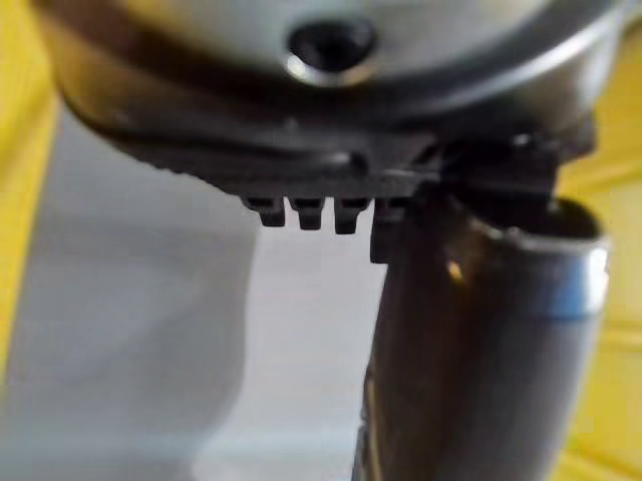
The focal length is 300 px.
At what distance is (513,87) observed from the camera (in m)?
0.040

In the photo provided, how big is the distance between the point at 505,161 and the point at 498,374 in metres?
0.030

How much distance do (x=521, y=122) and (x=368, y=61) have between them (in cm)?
2.3

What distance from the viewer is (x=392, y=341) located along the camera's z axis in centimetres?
5.4

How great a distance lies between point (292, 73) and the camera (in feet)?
0.128

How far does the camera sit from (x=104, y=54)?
3.8cm

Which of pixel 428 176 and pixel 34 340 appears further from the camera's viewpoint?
pixel 34 340

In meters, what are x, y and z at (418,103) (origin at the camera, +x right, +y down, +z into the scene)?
(0.011, -0.021, 0.040)

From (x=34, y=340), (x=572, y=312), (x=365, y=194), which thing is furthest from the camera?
(x=34, y=340)

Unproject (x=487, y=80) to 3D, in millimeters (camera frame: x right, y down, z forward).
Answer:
(20, -23, 39)

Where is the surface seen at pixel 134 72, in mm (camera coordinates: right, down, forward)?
(-26, -25, 39)

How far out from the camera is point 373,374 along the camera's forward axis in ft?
0.205

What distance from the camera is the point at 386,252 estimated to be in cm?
9.9

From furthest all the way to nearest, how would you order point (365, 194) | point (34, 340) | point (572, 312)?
1. point (34, 340)
2. point (365, 194)
3. point (572, 312)

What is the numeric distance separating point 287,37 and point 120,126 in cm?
2.7

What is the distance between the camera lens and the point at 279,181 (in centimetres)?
5.9

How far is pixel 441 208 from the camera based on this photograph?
4.7 centimetres

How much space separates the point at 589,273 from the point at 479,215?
0.047 feet

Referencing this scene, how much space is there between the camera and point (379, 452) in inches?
2.60

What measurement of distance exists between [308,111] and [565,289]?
0.040 meters

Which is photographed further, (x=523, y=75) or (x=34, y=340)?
(x=34, y=340)

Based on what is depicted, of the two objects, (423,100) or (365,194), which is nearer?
(423,100)
